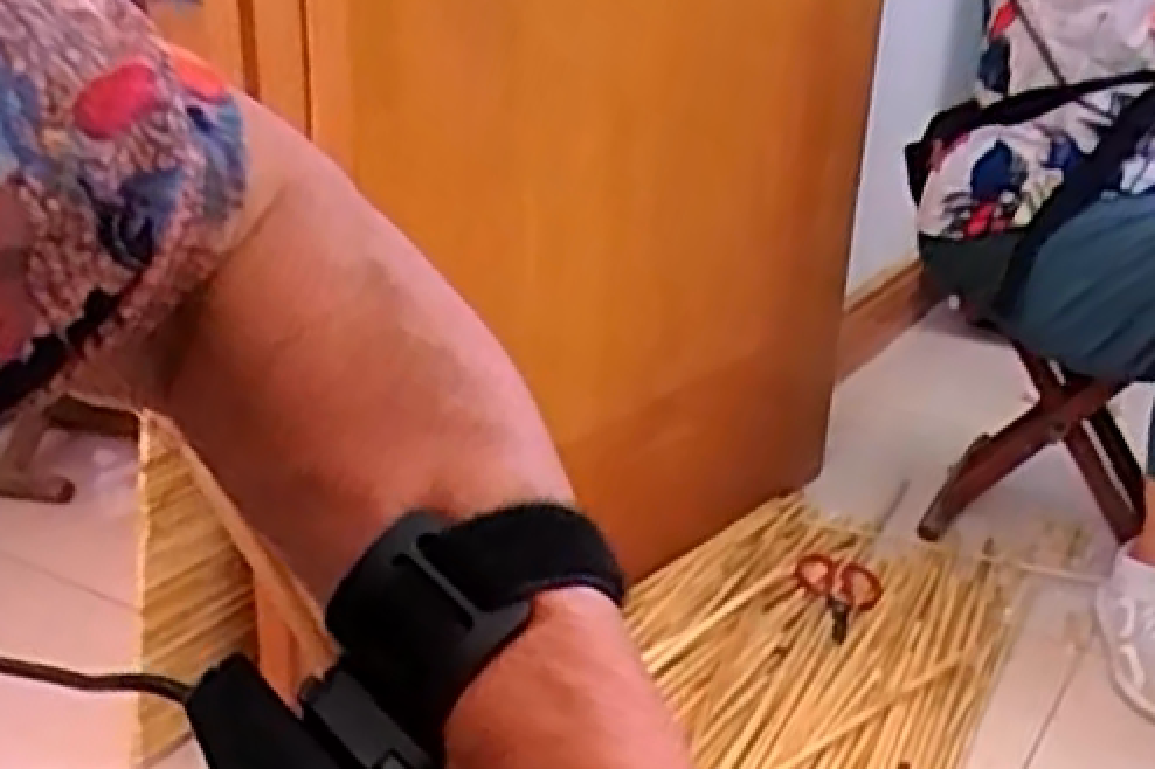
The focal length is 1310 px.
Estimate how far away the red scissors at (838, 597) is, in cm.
141.1
